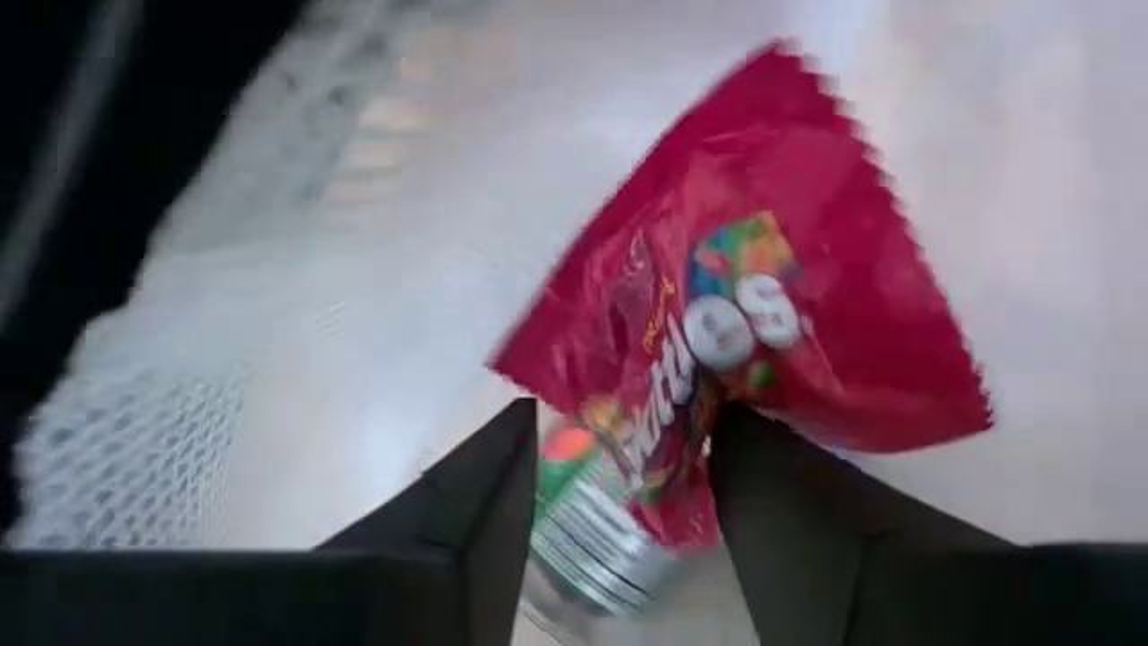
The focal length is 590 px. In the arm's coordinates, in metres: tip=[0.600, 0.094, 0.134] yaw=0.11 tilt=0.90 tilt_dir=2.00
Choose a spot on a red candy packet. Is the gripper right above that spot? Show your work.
Red candy packet: at (754, 305)
Where the gripper would land: (626, 423)
Error right in the picture ≈ 0.026 m
Error up in the picture ≈ 0.010 m
Picture right, in the arm's axes = (cos(yaw), sin(yaw)) = (cos(0.11), sin(0.11)) = (0.994, 0.110)
Picture up, in the arm's axes = (-sin(yaw), cos(yaw)) = (-0.110, 0.994)
Move = error right * picture right + error up * picture up = 0.026 * (0.994, 0.110) + 0.010 * (-0.110, 0.994) = (0.025, 0.013) m
New position = tip + move = (0.600, 0.094) + (0.025, 0.013) = (0.625, 0.107) m
Distance to move = sqrt(0.025^2 + 0.013^2) = 0.028 m
Lined up (within 0.02 m)? 0.028 >= 0.02, so no
